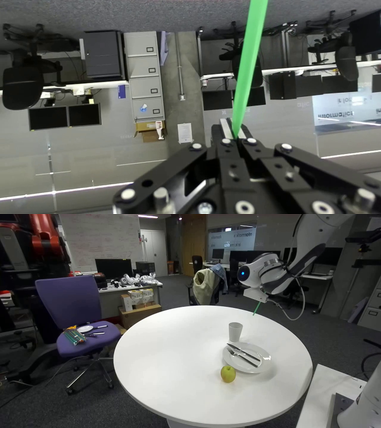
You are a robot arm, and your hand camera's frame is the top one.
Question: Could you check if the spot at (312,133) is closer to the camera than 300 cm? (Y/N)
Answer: N

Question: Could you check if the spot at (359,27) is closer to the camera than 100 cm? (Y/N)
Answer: N

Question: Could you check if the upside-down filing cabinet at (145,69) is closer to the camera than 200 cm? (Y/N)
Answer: N

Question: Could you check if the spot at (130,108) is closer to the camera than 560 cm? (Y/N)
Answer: Y

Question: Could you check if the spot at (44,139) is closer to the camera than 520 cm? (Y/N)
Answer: Y

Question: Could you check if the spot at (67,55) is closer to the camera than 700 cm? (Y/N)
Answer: Y

